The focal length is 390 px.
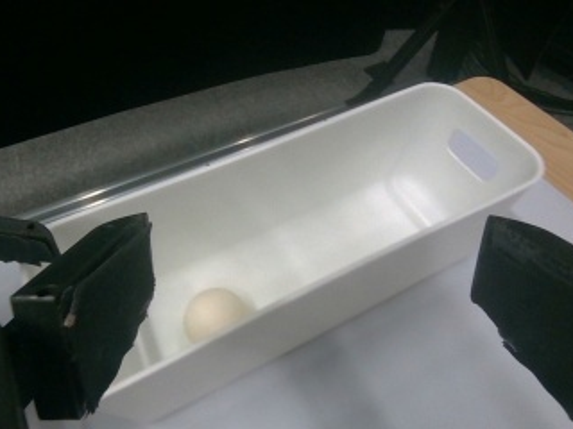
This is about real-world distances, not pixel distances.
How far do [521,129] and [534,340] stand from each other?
40.2 cm

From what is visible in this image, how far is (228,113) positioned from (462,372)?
1.219 metres

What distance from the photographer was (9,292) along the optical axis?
0.933 ft

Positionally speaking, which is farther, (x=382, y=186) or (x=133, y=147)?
(x=133, y=147)

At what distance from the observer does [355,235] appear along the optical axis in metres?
0.308

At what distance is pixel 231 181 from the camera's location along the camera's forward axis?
239 mm

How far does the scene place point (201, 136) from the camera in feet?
4.185

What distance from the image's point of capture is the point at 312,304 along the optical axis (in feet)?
0.641

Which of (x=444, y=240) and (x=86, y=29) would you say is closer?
(x=444, y=240)

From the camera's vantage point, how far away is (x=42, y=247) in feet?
0.549

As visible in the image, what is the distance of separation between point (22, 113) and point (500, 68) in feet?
4.705

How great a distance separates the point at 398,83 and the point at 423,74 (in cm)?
11.2

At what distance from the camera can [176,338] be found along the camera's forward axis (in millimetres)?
260

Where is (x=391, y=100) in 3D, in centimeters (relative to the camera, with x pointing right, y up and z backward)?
(6.8, 7.5, -25.8)

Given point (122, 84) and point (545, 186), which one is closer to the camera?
point (545, 186)

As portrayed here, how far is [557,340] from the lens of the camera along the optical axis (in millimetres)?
70

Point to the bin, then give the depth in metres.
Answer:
(394, 102), 0.262 metres

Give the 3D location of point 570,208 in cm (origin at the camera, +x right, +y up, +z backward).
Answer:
(23.1, 0.5, -32.3)
